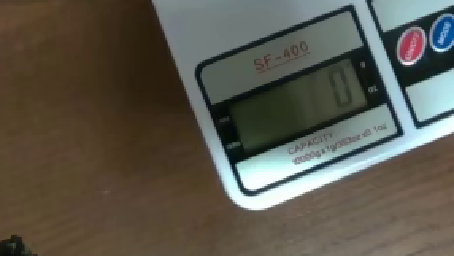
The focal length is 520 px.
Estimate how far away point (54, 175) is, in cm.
21.4
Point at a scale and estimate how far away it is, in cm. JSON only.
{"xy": [362, 18], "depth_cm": 20.5}
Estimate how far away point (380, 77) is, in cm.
20.4
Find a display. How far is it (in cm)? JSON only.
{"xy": [288, 110], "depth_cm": 20.1}
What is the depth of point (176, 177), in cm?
21.5
